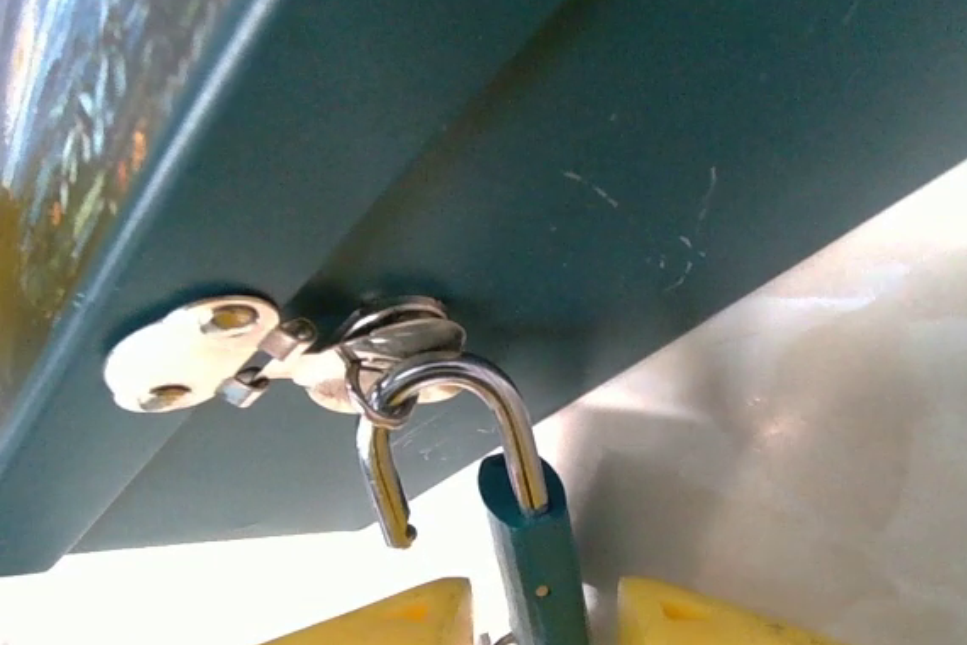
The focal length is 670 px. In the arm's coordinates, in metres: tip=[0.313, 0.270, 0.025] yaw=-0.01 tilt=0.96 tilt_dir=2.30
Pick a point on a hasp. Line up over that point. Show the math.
Hasp: at (192, 353)
Going straight down, the gripper lands at: (547, 610)
Gap right in the image ≈ -0.004 m
Gap up in the image ≈ 0.030 m
Image right, in the arm's axes = (cos(yaw), sin(yaw)) = (cos(-0.01), sin(-0.01)) = (1.000, -0.010)
Image up, in the arm's axes = (-sin(yaw), cos(yaw)) = (0.010, 1.000)
Move = gap right · image right + gap up · image up = -0.004 · (1.000, -0.010) + 0.030 · (0.010, 1.000) = (-0.004, 0.030) m
New position = tip + move = (0.313, 0.270) + (-0.004, 0.030) = (0.309, 0.300) m
Length of the move = √((-0.004)² + 0.030²) = 0.030 m
Lined up before the move (within 0.02 m)? 0.030 ≥ 0.02, so no
